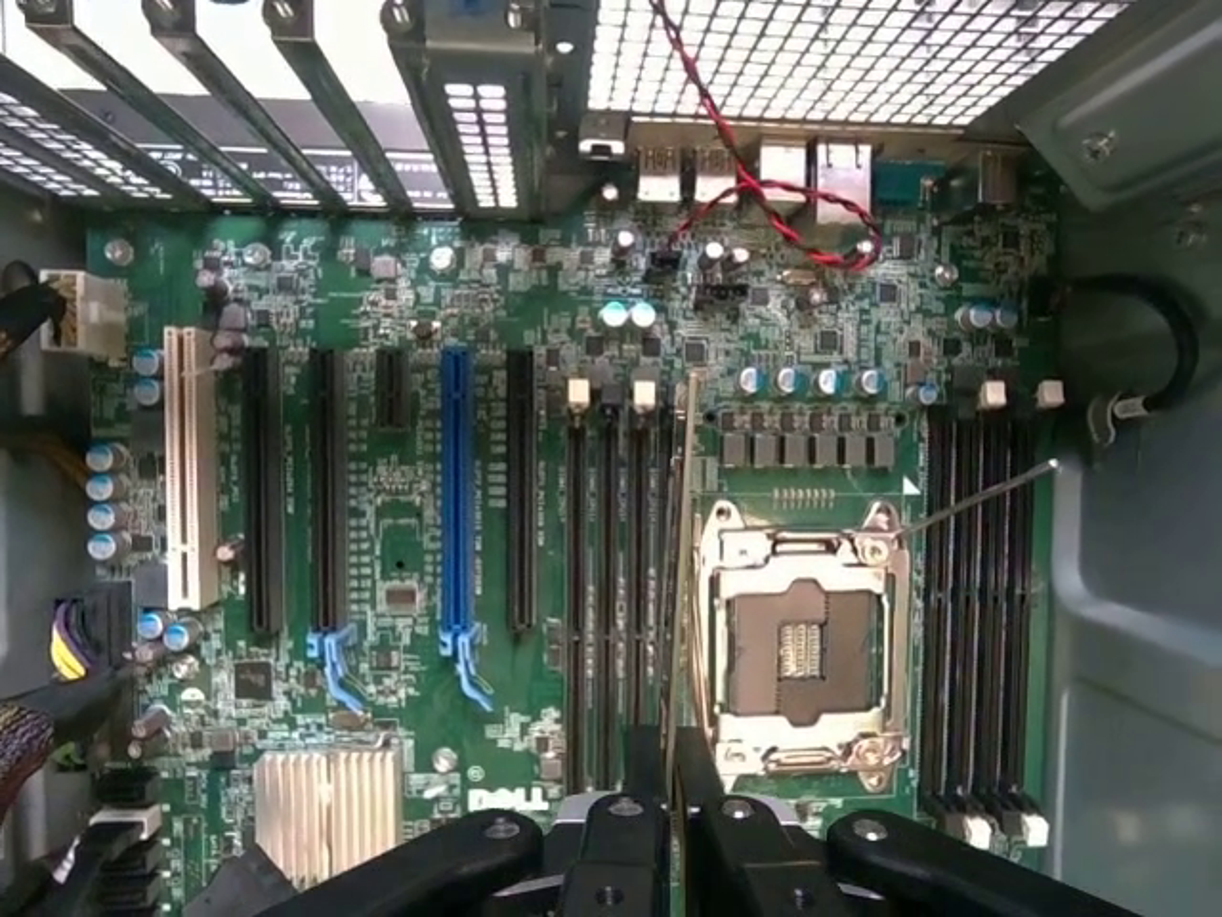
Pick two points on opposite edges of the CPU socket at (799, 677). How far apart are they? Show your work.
True size ≈ 8.4 cm
Opposite edges: (798, 774), (803, 532)
Size in the image = sqrt((803 - 798)^2 + (774 - 532)^2) = 242 px
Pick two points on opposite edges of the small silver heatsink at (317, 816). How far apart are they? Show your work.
True size ≈ 4.6 cm
Opposite edges: (254, 819), (399, 813)
Size in the image = sqrt((399 - 254)^2 + (819 - 813)^2) = 145 px
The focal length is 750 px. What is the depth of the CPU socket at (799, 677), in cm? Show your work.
Distance = focal length * true size / size in the image = 750 * 8.4 / 242 = 26.0 cm
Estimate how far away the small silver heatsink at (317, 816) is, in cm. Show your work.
Distance = focal length * true size / size in the image = 750 * 4.6 / 145 = 23.8 cm
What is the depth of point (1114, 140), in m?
0.19
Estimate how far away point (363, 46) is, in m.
0.14
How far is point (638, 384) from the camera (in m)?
0.23
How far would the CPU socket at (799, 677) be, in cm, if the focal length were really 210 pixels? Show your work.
Distance = focal length * true size / size in the image = 210 * 8.4 / 242 = 7.3 cm
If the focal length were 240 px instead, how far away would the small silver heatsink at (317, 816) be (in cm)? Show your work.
Distance = focal length * true size / size in the image = 240 * 4.6 / 145 = 7.6 cm
